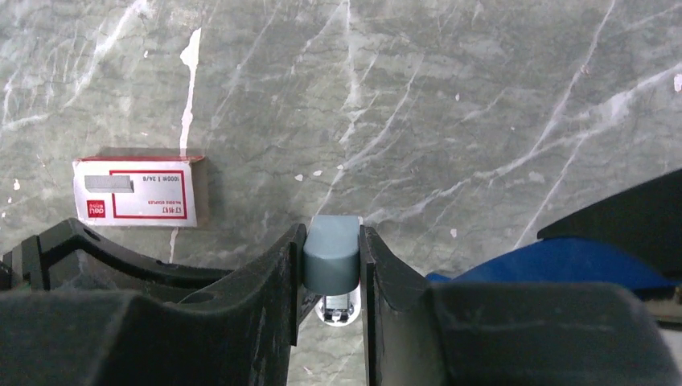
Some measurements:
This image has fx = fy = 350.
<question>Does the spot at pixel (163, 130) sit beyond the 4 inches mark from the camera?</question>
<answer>Yes.</answer>
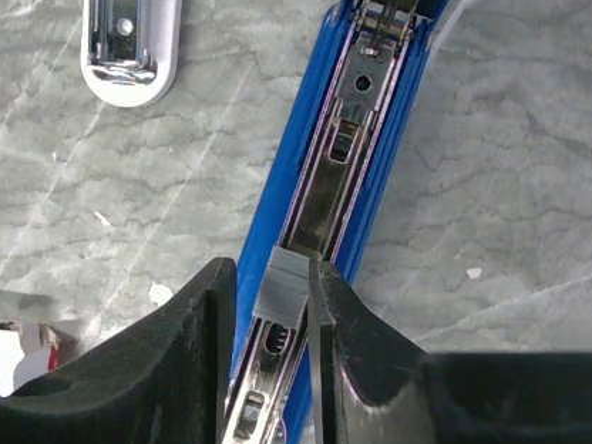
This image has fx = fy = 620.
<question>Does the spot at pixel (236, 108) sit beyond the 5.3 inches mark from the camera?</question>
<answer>Yes.</answer>
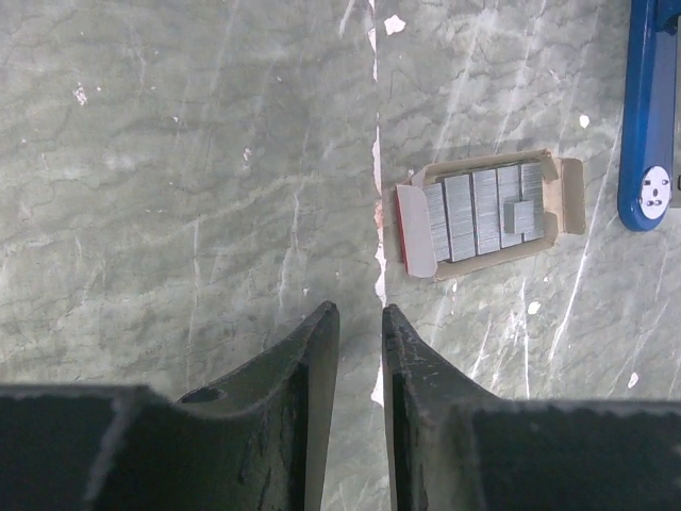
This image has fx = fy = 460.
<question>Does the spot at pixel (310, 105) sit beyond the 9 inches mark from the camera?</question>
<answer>No.</answer>
